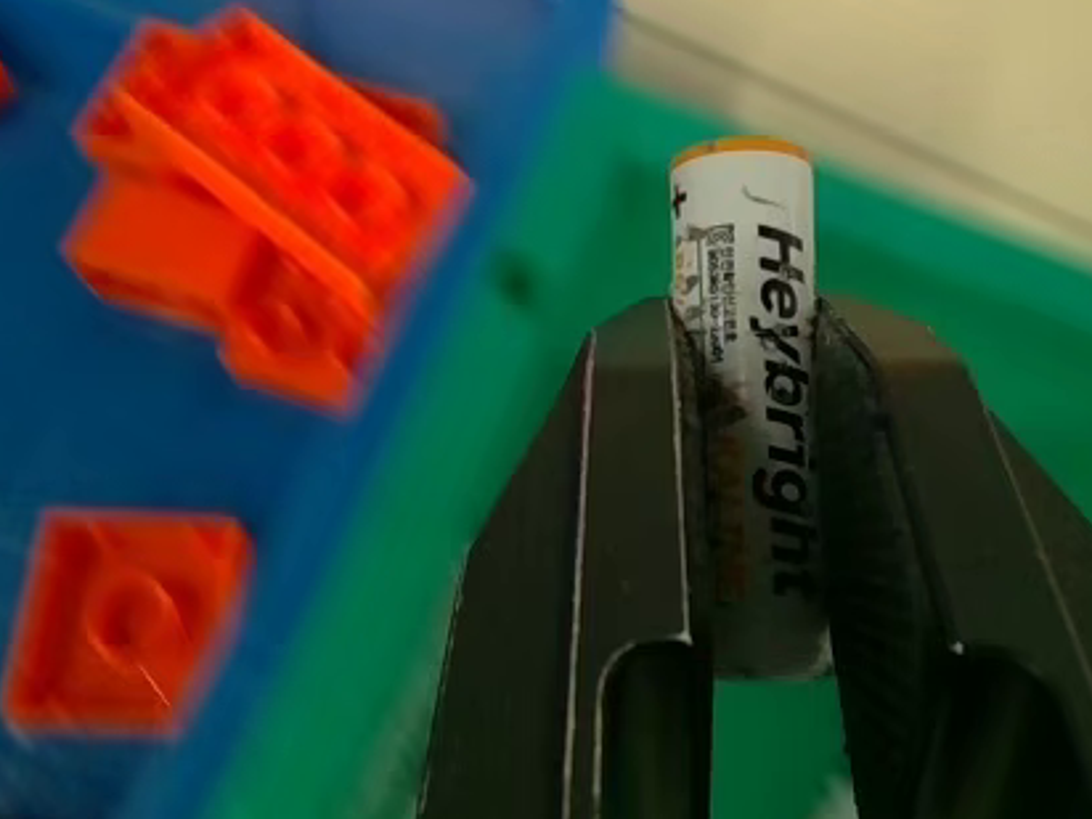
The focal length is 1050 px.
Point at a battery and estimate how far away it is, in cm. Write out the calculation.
Pixel: (740, 189)
Edge pixels: (739, 138), (757, 676)
Size in pixels = √((757 − 739)² + (676 − 138)²) = 538 px
Physical size ≈ 4.5 cm
Distance = focal length × physical size ÷ size in pixels = 1050 × 4.5 ÷ 538 = 8.8 cm
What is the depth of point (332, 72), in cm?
21.2
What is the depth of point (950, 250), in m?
0.142
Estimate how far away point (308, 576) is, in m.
0.128
